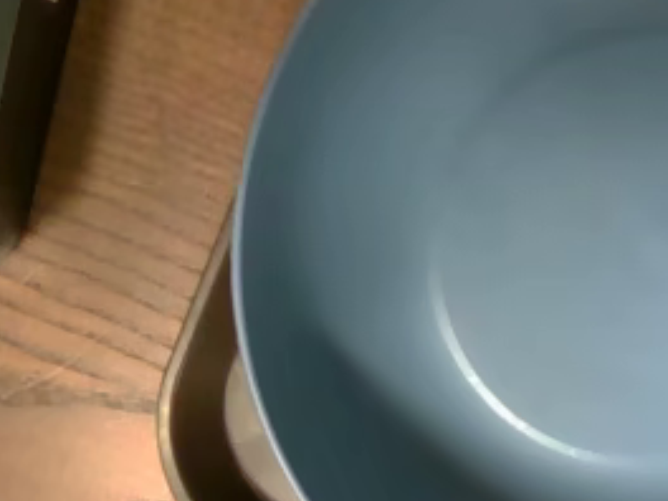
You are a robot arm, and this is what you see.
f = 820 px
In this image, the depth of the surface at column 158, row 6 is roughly 9 inches.
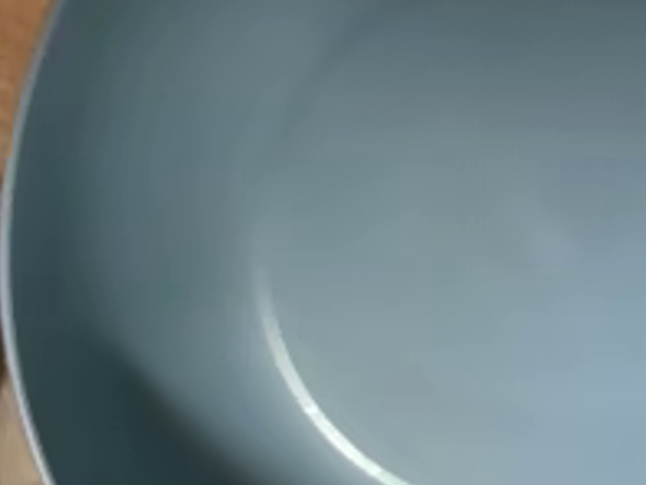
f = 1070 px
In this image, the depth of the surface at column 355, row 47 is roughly 9 inches.
